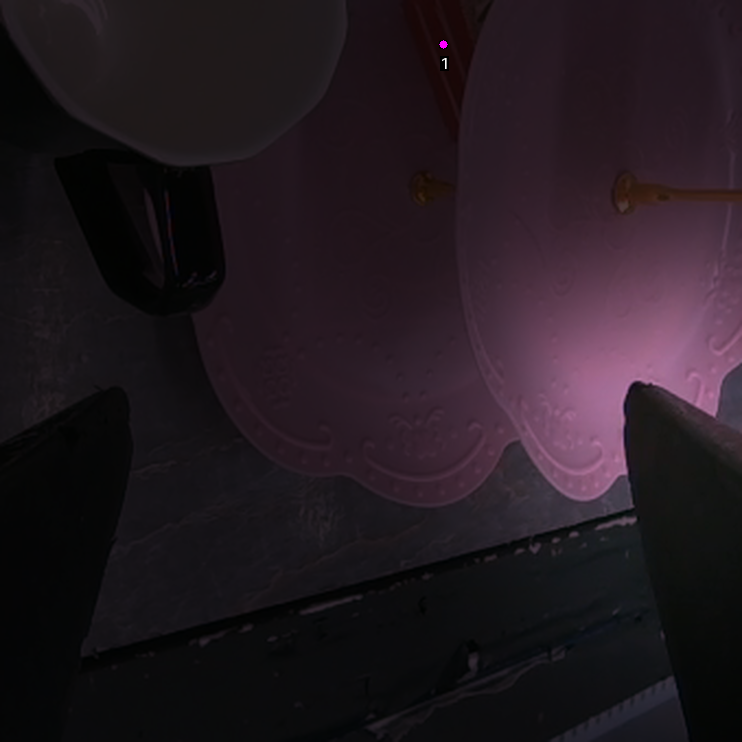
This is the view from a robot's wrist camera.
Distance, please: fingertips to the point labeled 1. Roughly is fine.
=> Close to 0.23 m.
